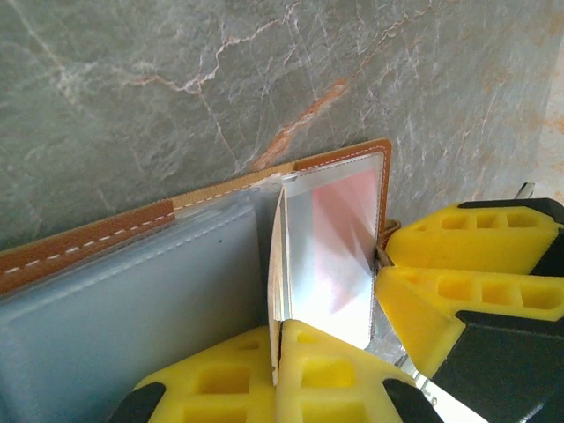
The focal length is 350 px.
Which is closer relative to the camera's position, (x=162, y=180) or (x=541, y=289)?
(x=162, y=180)

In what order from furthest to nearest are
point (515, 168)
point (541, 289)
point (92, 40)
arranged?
point (515, 168)
point (541, 289)
point (92, 40)

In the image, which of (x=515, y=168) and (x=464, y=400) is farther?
(x=515, y=168)

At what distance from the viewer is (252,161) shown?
9.7 centimetres

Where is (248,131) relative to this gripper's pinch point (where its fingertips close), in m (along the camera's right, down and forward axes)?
(-0.009, -0.057, 0.000)

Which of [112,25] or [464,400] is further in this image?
[464,400]

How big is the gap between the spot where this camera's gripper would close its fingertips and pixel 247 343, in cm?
1.8

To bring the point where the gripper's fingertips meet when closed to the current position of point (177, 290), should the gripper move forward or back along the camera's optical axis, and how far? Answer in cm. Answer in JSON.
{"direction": "back", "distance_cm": 2.1}

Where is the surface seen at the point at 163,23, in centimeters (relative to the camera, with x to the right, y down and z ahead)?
(-2.3, -3.9, 7.0)

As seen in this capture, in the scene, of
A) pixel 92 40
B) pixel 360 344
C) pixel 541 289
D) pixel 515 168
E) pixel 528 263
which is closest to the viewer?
pixel 92 40

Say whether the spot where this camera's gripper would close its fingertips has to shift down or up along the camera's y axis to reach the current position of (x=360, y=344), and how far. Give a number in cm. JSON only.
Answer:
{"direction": "down", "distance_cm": 3.0}

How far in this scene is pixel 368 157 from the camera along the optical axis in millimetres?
136

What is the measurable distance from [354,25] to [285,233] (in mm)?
76

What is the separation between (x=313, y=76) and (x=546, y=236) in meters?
0.105

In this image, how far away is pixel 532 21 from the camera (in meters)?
0.310

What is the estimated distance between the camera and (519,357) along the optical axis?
4.10 inches

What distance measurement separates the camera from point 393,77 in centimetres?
14.6

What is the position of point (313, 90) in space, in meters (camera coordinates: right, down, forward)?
(0.011, -0.039, 0.110)

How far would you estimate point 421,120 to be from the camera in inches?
7.00

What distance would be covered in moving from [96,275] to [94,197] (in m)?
0.016

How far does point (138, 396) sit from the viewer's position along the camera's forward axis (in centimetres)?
6.0

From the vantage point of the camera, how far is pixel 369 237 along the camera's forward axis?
5.89 inches

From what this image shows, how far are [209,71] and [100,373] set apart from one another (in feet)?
0.221

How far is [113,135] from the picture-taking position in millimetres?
68

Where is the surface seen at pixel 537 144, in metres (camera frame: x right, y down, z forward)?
(0.392, -0.103, 0.518)

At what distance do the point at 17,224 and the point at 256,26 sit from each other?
7.0 centimetres

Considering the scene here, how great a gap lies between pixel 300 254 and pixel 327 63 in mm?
63
